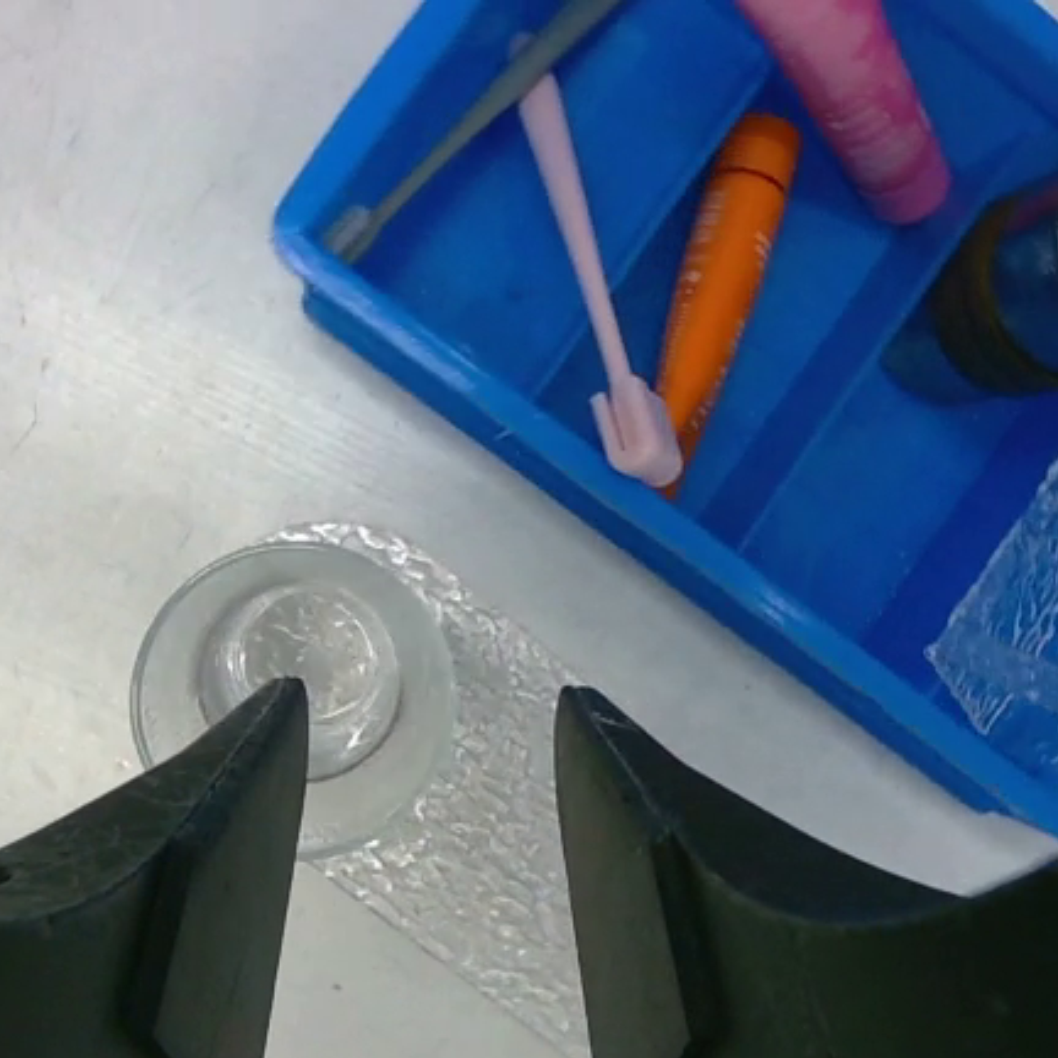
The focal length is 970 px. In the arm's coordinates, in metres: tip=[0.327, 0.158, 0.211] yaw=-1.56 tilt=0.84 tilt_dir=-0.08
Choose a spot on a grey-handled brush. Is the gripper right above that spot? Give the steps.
Grey-handled brush: at (356, 231)
Where the gripper would land: (376, 617)
Error right in the picture ≈ -0.010 m
Error up in the picture ≈ 0.122 m
Picture right, in the arm's axes = (cos(yaw), sin(yaw)) = (cos(-1.56), sin(-1.56)) = (0.011, -1.000)
Picture up, in the arm's axes = (-sin(yaw), cos(yaw)) = (1.000, 0.011)
Move = error right · picture right + error up · picture up = -0.010 · (0.011, -1.000) + 0.122 · (1.000, 0.011) = (0.122, 0.011) m
Goal = tip + move = (0.327, 0.158) + (0.122, 0.011) = (0.449, 0.169) m
Distance to move = √(0.122² + 0.011²) = 0.122 m
Lined up (within 0.02 m)? 0.122 ≥ 0.02, so no
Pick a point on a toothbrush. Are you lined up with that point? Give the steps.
Toothbrush: at (633, 415)
Where the gripper would land: (376, 617)
Error right in the picture ≈ 0.070 m
Error up in the picture ≈ 0.064 m
Picture right, in the arm's axes = (cos(yaw), sin(yaw)) = (cos(-1.56), sin(-1.56)) = (0.011, -1.000)
Picture up, in the arm's axes = (-sin(yaw), cos(yaw)) = (1.000, 0.011)
Move = error right · picture right + error up · picture up = 0.070 · (0.011, -1.000) + 0.064 · (1.000, 0.011) = (0.065, -0.069) m
Goal = tip + move = (0.327, 0.158) + (0.065, -0.069) = (0.392, 0.089) m
Distance to move = √(0.065² + (-0.069)²) = 0.095 m
Lined up (within 0.02 m)? 0.095 ≥ 0.02, so no
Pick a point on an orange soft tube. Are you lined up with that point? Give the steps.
Orange soft tube: at (740, 206)
Where the gripper would land: (376, 617)
Error right in the picture ≈ 0.124 m
Error up in the picture ≈ 0.146 m
Picture right, in the arm's axes = (cos(yaw), sin(yaw)) = (cos(-1.56), sin(-1.56)) = (0.011, -1.000)
Picture up, in the arm's axes = (-sin(yaw), cos(yaw)) = (1.000, 0.011)
Move = error right · picture right + error up · picture up = 0.124 · (0.011, -1.000) + 0.146 · (1.000, 0.011) = (0.147, -0.122) m
Goal = tip + move = (0.327, 0.158) + (0.147, -0.122) = (0.474, 0.036) m
Distance to move = √(0.147² + (-0.122)²) = 0.191 m
Lined up (within 0.02 m)? 0.191 ≥ 0.02, so no
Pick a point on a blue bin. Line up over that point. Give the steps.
Blue bin: at (846, 513)
Where the gripper would land: (376, 617)
Error right in the picture ≈ 0.181 m
Error up in the picture ≈ 0.041 m
Picture right, in the arm's axes = (cos(yaw), sin(yaw)) = (cos(-1.56), sin(-1.56)) = (0.011, -1.000)
Picture up, in the arm's axes = (-sin(yaw), cos(yaw)) = (1.000, 0.011)
Move = error right · picture right + error up · picture up = 0.181 · (0.011, -1.000) + 0.041 · (1.000, 0.011) = (0.043, -0.181) m
Goal = tip + move = (0.327, 0.158) + (0.043, -0.181) = (0.370, -0.023) m
Distance to move = √(0.043² + (-0.181)²) = 0.186 m
Lined up before moving (within 0.02 m)? 0.186 ≥ 0.02, so no
